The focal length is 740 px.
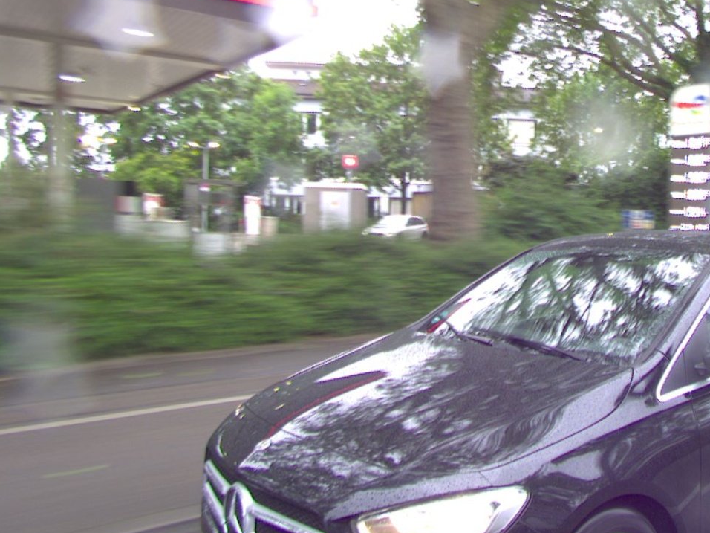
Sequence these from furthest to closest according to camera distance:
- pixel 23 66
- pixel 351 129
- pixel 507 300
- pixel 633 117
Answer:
pixel 351 129 → pixel 633 117 → pixel 23 66 → pixel 507 300

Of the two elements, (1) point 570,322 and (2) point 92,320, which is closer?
(1) point 570,322

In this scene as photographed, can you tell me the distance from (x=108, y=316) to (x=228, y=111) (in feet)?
157

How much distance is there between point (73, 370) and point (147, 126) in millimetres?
39816

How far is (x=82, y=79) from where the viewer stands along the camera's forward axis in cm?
2302

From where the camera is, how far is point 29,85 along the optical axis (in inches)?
974

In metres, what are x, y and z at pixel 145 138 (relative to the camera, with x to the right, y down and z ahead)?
(-11.77, -7.19, 45.35)

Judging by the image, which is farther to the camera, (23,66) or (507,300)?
(23,66)

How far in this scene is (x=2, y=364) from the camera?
7099 millimetres

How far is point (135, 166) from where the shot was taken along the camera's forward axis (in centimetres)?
4504

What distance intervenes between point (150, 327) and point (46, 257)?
1.12 meters

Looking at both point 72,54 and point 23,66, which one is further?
point 23,66

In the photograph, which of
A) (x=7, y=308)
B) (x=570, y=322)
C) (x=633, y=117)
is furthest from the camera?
(x=633, y=117)

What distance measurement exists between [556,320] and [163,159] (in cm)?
4211

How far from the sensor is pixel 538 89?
3078 cm

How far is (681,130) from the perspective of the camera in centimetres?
1469

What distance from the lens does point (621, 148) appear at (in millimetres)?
42432

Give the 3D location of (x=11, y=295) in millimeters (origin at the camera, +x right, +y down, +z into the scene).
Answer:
(-2887, 227, 7011)

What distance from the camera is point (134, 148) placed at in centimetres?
4557

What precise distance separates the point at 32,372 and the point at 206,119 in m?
38.5

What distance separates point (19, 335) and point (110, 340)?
0.72m

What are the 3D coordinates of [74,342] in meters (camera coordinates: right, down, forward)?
(-2.51, 0.66, 7.41)

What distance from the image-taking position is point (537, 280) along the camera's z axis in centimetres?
403
